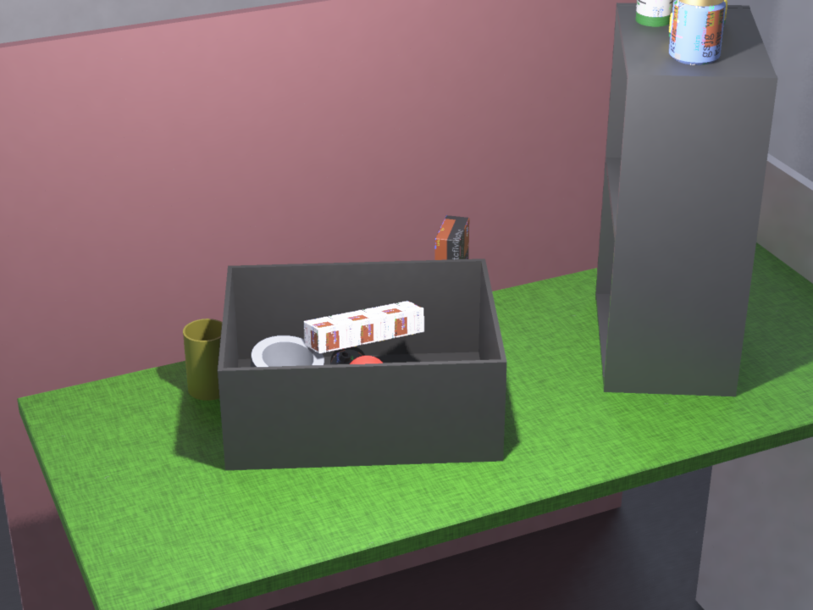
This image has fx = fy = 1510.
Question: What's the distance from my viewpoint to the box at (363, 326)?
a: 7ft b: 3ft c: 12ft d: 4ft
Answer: a

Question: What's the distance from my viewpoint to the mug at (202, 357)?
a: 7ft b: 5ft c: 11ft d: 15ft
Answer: a

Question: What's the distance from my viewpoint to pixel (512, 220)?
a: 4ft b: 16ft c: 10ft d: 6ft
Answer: c

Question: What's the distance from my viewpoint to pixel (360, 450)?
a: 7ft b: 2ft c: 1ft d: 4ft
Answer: a

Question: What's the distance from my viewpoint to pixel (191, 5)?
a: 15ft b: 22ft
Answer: a

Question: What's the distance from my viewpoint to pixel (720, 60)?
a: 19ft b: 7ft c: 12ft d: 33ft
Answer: b

